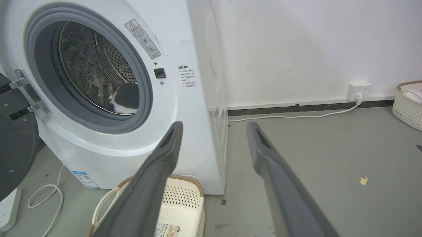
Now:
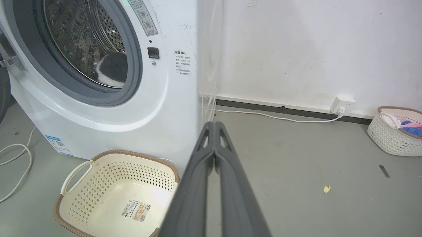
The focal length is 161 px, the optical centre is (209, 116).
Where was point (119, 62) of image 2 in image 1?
[131, 91]
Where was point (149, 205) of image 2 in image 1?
[178, 226]
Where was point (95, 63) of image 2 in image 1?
[110, 97]
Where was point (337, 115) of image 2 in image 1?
[355, 102]
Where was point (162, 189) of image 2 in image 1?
[189, 208]
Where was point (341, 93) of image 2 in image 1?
[353, 79]
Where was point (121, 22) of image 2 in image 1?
[127, 52]
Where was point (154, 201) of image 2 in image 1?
[183, 221]
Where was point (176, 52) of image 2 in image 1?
[179, 67]
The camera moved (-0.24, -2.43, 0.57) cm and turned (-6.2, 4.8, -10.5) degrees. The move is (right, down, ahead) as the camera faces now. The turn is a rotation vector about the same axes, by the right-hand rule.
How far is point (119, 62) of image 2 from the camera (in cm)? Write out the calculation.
In image 1: (131, 91)
Lens distortion: small
Without the rotation = (131, 91) rotated by (6.2, -4.8, 10.5) degrees = (119, 55)
Disparity in y = 55 − 62 = -7 px, too small to triangulate
Estimated depth ≈ 54.5 cm
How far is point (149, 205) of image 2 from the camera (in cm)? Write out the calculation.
In image 1: (178, 226)
Lens distortion: small
Without the rotation = (178, 226) rotated by (6.2, -4.8, 10.5) degrees = (149, 196)
Disparity in y = 196 − 205 = -9 px, too small to triangulate
Estimated depth ≈ 53.4 cm
